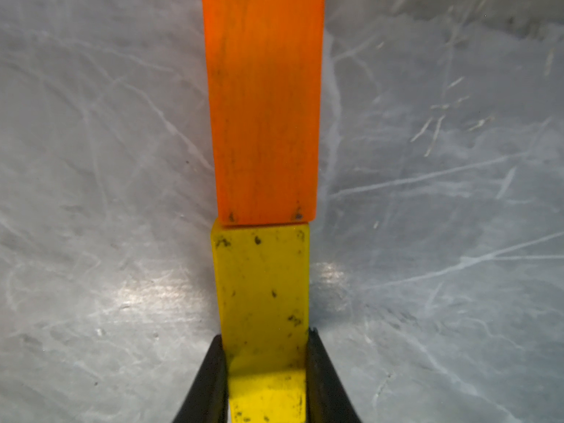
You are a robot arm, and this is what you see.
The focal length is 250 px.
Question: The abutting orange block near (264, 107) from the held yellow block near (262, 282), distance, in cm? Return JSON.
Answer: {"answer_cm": 4.8}

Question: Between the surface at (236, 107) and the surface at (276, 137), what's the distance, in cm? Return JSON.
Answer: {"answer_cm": 1.3}

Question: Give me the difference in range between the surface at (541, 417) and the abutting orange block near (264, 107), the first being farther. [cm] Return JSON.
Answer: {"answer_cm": 7.7}

